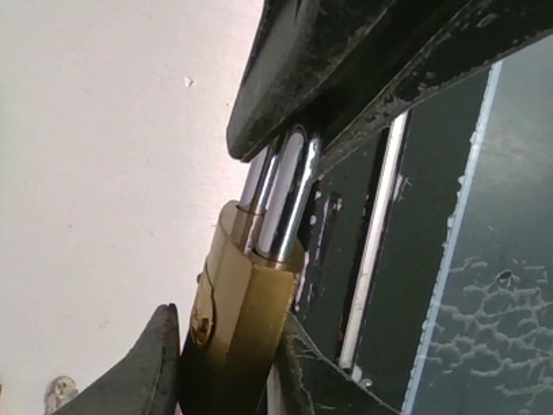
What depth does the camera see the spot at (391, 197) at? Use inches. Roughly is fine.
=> About 17 in from the camera.
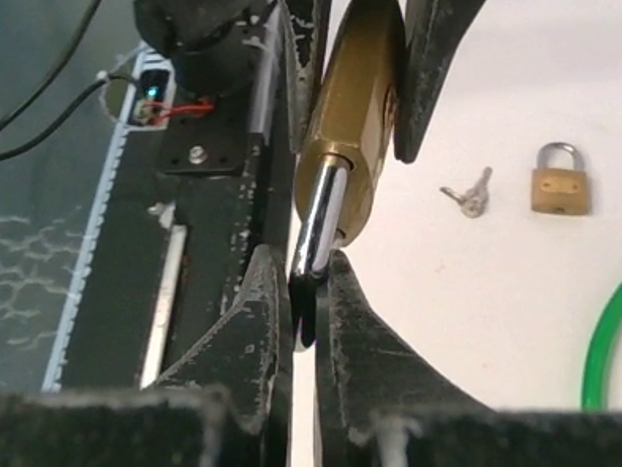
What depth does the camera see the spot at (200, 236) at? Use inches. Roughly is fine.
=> About 20 in from the camera.
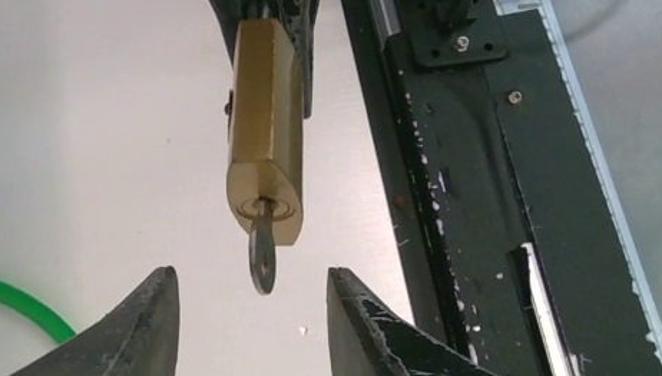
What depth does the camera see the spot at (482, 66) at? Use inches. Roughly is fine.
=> About 18 in from the camera.
